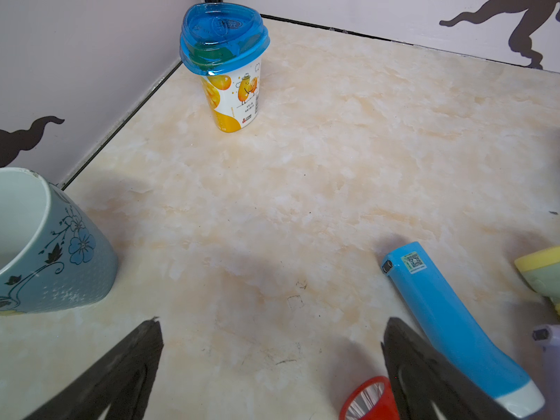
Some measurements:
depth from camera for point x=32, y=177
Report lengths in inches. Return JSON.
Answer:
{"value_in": 5.8}
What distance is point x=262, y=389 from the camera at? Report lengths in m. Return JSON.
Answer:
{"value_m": 0.185}
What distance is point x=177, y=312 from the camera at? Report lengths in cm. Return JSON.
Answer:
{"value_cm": 20.7}
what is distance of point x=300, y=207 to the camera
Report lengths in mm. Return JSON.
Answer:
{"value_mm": 263}
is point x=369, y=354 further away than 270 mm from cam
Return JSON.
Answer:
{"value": false}
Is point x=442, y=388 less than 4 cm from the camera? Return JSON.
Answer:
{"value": false}
